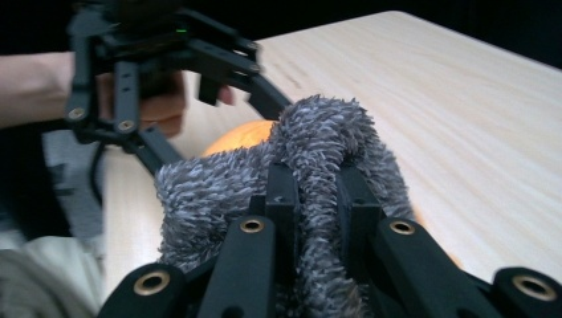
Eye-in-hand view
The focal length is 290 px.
Range to the point at [346, 31]?
56.6 centimetres.
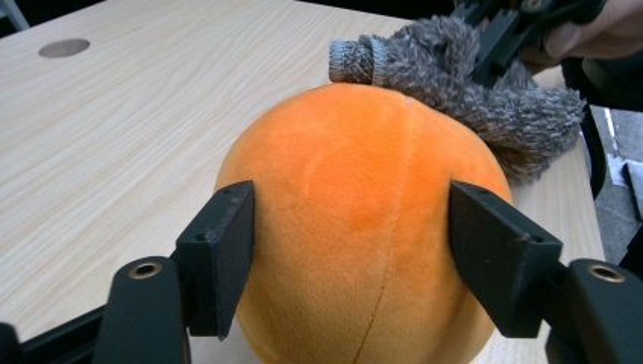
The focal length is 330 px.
Range to the ball at [364, 197]?
8.7 centimetres.
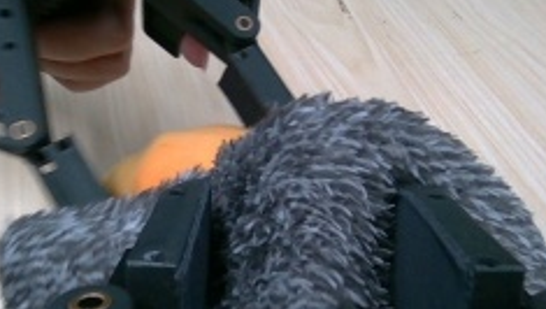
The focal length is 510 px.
Range to the grey fur at [317, 207]?
8.4 centimetres.
